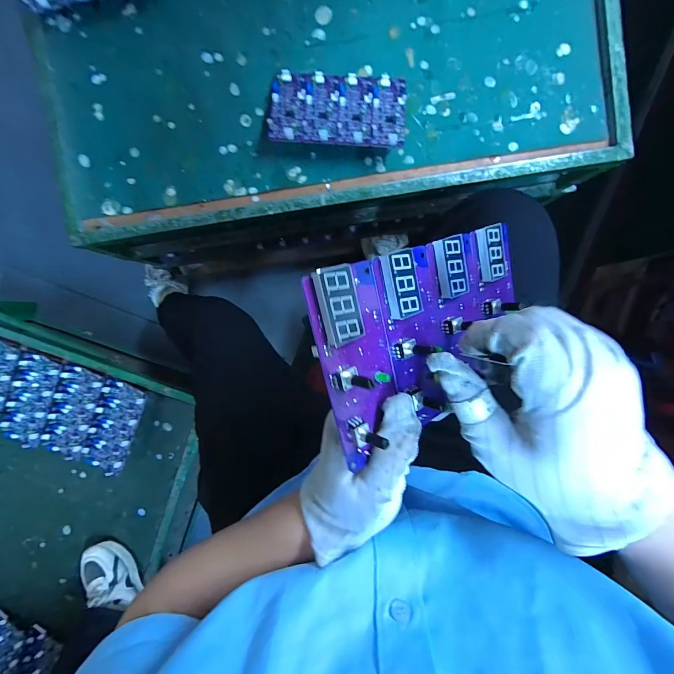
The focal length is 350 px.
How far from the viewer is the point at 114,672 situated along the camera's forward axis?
0.209 metres

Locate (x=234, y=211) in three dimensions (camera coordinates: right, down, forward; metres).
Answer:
(-0.158, -0.194, 0.539)

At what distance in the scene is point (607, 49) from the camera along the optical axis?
51.0 cm

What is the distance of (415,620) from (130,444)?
0.799 metres

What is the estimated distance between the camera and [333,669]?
18.3 centimetres

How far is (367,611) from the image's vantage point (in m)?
0.207

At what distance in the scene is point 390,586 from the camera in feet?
0.710

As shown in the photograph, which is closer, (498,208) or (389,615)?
(389,615)

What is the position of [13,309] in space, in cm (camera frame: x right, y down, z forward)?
(-79.4, -6.7, 85.6)

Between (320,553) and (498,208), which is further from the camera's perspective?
(498,208)

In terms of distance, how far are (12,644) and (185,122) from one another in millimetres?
1218

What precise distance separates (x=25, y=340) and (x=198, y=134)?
25.88 inches

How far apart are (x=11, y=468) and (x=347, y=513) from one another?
1.024m

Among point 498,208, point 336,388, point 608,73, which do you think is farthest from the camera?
point 608,73

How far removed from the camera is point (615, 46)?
0.509m

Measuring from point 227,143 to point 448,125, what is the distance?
0.341m

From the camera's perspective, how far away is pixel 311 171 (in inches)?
21.27

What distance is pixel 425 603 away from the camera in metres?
0.211

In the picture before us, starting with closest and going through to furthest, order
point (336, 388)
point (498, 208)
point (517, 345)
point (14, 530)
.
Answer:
point (517, 345) < point (336, 388) < point (498, 208) < point (14, 530)

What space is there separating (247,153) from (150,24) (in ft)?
0.791

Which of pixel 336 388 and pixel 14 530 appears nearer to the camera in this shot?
pixel 336 388

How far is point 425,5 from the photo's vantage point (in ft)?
1.712

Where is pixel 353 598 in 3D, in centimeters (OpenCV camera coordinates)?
(1.0, 15.7, 21.0)
